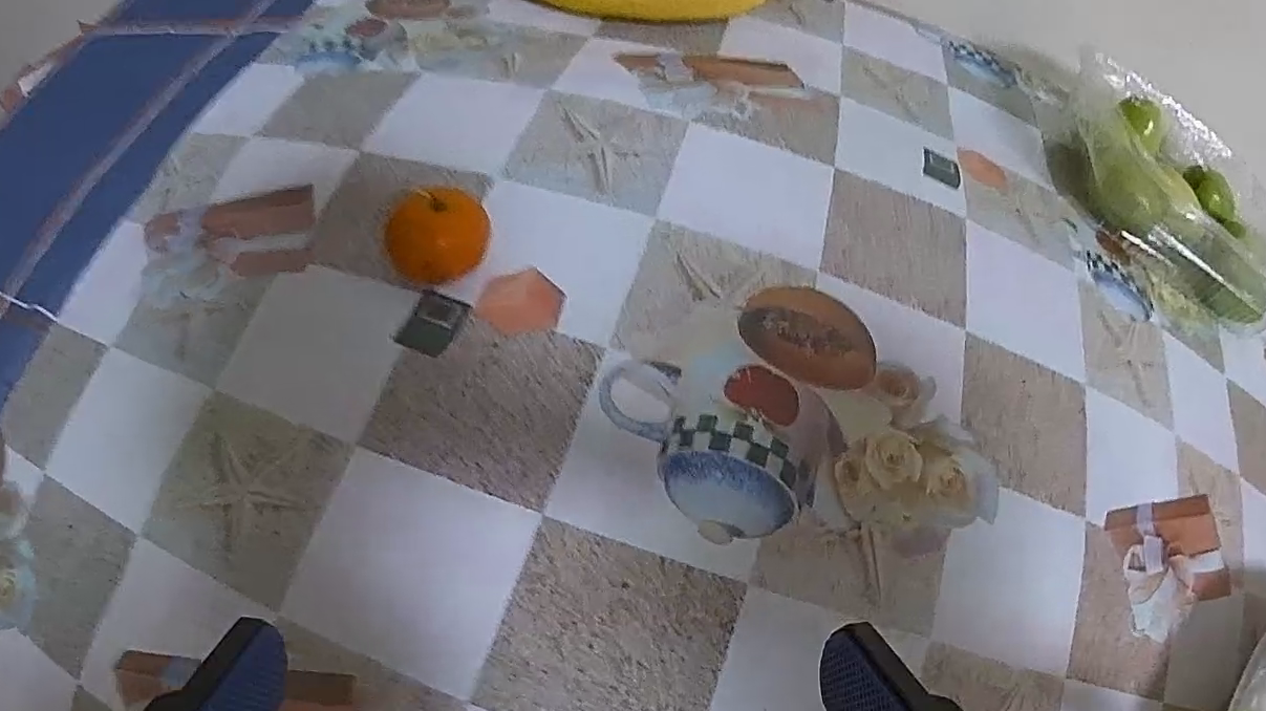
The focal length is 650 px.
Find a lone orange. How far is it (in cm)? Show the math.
Location: (435, 233)
Endpoints: (383, 246), (491, 225)
Apparent span = √((491 - 383)² + (246 - 225)²) = 110 px
Actual span ≈ 3.9 cm
Depth = focal length · actual span / apparent span = 650 · 3.9 / 110 = 23.0 cm
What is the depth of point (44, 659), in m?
0.179
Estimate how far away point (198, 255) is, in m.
0.246
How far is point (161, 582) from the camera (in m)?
0.192
